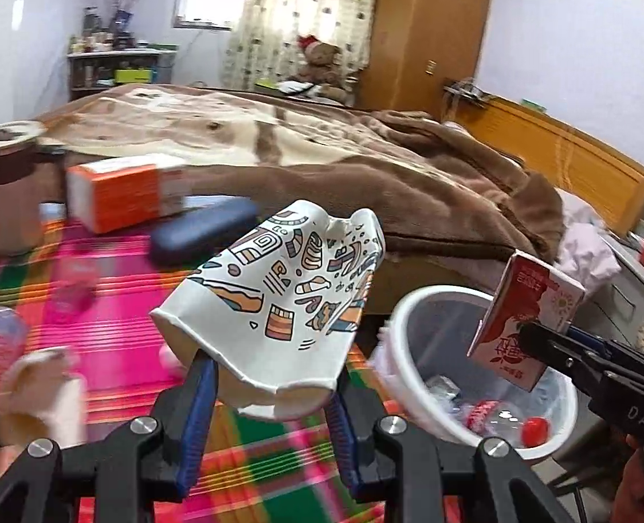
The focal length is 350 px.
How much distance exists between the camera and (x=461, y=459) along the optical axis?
2.72 inches

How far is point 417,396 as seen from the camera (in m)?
0.266

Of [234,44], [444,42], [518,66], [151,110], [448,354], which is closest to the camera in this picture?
[448,354]

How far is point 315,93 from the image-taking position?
228.8 cm

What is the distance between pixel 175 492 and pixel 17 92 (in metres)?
2.156

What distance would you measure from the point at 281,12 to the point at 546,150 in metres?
2.019

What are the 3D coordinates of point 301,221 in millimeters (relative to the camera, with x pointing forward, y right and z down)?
(149, -9, -17)

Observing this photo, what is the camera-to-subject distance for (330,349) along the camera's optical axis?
0.106m

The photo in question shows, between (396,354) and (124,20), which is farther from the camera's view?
(124,20)

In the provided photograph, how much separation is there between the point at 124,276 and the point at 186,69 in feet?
8.510

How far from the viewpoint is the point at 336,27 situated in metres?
2.265

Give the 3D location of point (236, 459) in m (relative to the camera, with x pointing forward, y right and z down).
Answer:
(0.192, -0.050, 0.124)

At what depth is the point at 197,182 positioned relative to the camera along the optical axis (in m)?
0.635

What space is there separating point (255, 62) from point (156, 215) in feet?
7.901

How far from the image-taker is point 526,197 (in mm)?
912

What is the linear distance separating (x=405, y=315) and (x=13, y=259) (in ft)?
1.390

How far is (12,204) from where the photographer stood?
0.248 meters

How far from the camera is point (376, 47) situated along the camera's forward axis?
2.182 meters

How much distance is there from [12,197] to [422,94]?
215.4 centimetres

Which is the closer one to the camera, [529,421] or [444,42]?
[529,421]

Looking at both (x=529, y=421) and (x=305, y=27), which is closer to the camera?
(x=529, y=421)

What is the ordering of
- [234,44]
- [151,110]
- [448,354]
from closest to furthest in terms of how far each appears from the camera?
[448,354]
[151,110]
[234,44]

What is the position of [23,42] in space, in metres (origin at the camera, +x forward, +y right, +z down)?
(1.090, -1.529, -1.215)
